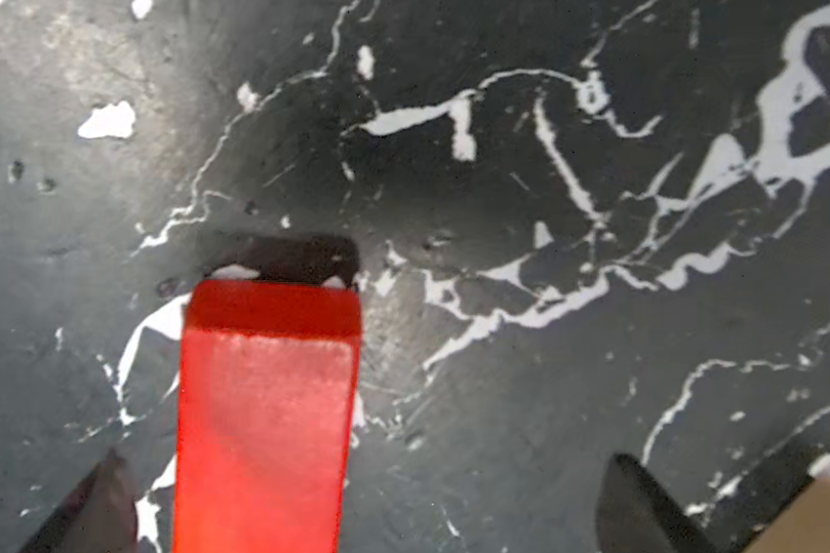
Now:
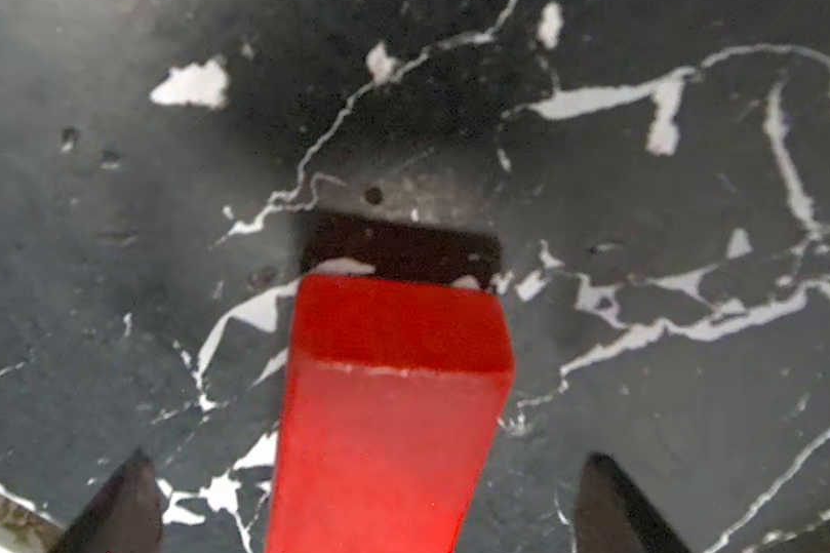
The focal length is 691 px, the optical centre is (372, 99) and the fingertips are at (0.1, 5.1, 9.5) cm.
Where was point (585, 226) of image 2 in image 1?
[419, 225]
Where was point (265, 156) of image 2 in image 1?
[166, 178]
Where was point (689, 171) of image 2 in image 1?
[489, 173]
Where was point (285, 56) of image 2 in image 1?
[178, 96]
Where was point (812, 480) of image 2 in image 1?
[664, 471]
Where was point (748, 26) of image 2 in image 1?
[505, 56]
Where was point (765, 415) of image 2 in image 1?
[605, 401]
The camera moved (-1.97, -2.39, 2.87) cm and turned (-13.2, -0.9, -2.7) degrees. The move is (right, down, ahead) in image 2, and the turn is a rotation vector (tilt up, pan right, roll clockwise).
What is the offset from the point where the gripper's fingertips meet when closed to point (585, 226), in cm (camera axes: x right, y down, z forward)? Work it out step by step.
In image 1: (419, 225)
Lens distortion: small
Corrected for the turn = (419, 225) rotated by (13.2, 0.9, 2.7) degrees = (427, 67)
Shift in y = 67 - 226 = -159 px
Pixels from centre = 67 - 99 = -32 px
Depth = (focal length · move down - pixels from centre · move ahead) / shift = (691 · (-2.39) - (-32) · 2.87) / (-159) = (-1651.49 - (-91.84)) / (-159) = -1559.65 / (-159) = 9.8 cm
Right of the camera = (x - centre x) · depth / focal length = (585 - 372) · 9.8 / 691 = 3.0 cm
Down from the camera = (y - centre y) · depth / focal length = (226 - 99) · 9.8 / 691 = 1.8 cm
From the fingertips = (right, down, depth) - fingertips = (3.0, 1.8, 9.8) - (0.1, 5.1, 9.5) = (2.9, -3.3, 0.3) cm
Between the fingers? no
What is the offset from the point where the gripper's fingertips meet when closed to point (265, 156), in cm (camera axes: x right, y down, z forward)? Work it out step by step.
In image 1: (166, 178)
Lens distortion: small
Corrected for the turn = (166, 178) rotated by (13.2, 0.9, 2.7) degrees = (178, 9)
Shift in y = 9 - 156 = -147 px
Pixels from centre = 9 - 99 = -90 px
Depth = (focal length · move down - pixels from centre · move ahead) / shift = (691 · (-2.39) - (-90) · 2.87) / (-147) = (-1651.49 - (-258.3)) / (-147) = -1393.19 / (-147) = 9.5 cm
Right of the camera = (x - centre x) · depth / focal length = (265 - 372) · 9.5 / 691 = -1.5 cm
Down from the camera = (y - centre y) · depth / focal length = (156 - 99) · 9.5 / 691 = 0.8 cm
From the fingertips = (right, down, depth) - fingertips = (-1.5, 0.8, 9.5) - (0.1, 5.1, 9.5) = (-1.6, -4.3, 0.0) cm
Between the fingers? no
